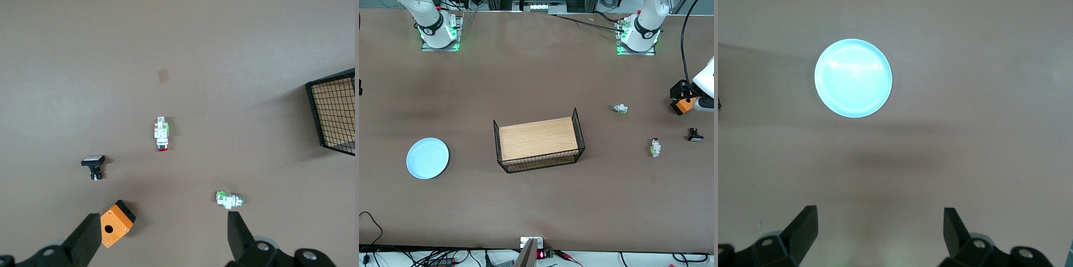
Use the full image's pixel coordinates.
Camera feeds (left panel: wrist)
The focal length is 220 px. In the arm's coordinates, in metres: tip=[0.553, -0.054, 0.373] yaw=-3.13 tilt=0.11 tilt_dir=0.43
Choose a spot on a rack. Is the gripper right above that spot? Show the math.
Rack: at (334, 112)
Going straight down, the gripper lands at: (190, 140)
Error right in the picture ≈ 0.303 m
Error up in the picture ≈ 0.068 m
Picture right, in the arm's axes = (cos(yaw), sin(yaw)) = (cos(-3.13), sin(-3.13)) = (-1.000, -0.012)
Picture up, in the arm's axes = (-sin(yaw), cos(yaw)) = (0.012, -1.000)
Move = error right × picture right + error up × picture up = 0.303 × (-1.000, -0.012) + 0.068 × (0.012, -1.000) = (-0.302, -0.072) m
Goal = tip + move = (0.553, -0.054) + (-0.302, -0.072) = (0.251, -0.126) m
Distance to move = √((-0.302)² + (-0.072)²) = 0.310 m
Lined up (within 0.02 m)? 0.310 ≥ 0.02, so no
